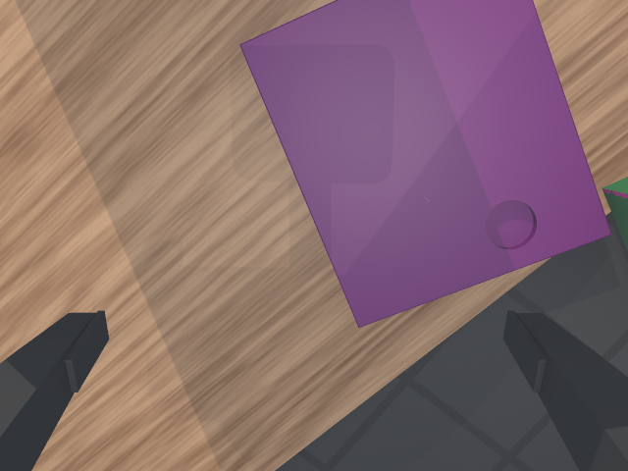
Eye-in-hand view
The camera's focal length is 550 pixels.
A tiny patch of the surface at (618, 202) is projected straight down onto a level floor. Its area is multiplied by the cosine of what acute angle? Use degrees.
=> 90
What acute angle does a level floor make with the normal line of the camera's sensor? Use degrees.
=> 78
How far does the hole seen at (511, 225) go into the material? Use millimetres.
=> 4
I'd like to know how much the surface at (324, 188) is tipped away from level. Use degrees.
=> 0
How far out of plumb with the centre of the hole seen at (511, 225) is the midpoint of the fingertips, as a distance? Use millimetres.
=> 68
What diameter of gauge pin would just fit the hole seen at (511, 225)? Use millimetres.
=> 18
